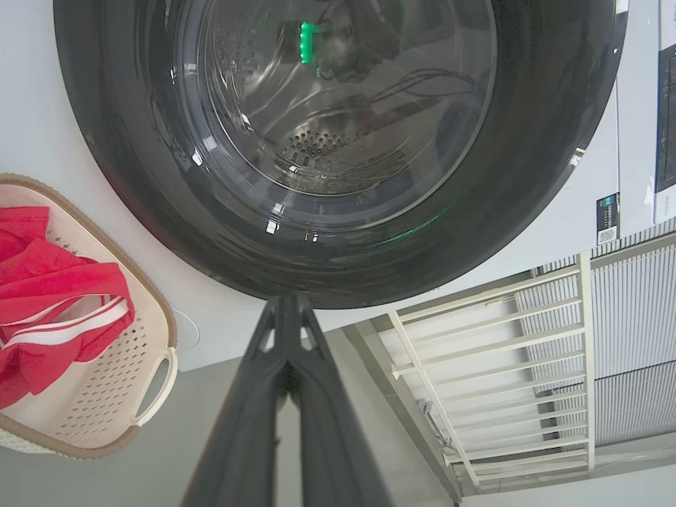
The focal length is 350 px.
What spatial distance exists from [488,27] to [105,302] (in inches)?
18.17

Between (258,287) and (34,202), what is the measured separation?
268 mm

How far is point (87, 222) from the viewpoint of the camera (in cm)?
38.0

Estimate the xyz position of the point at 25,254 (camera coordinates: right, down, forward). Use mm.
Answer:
(-306, 2, 299)

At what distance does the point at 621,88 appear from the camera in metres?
0.320

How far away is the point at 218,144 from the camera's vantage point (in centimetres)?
36.3

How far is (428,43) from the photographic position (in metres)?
0.318

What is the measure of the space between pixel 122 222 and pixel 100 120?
0.456 ft

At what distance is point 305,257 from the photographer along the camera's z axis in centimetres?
39.7

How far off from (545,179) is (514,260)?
0.410 feet

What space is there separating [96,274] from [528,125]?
449 millimetres

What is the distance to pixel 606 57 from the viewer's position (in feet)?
0.888

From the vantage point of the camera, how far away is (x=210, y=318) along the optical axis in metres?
0.488

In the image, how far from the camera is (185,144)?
13.02 inches

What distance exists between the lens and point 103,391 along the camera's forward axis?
0.396 meters

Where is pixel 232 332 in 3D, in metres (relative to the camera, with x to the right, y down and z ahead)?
(-0.159, 0.120, 0.506)

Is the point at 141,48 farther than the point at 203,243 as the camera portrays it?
No

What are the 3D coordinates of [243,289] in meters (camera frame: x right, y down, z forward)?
(-0.116, 0.045, 0.415)

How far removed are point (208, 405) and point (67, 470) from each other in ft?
0.912

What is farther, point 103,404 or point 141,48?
point 103,404
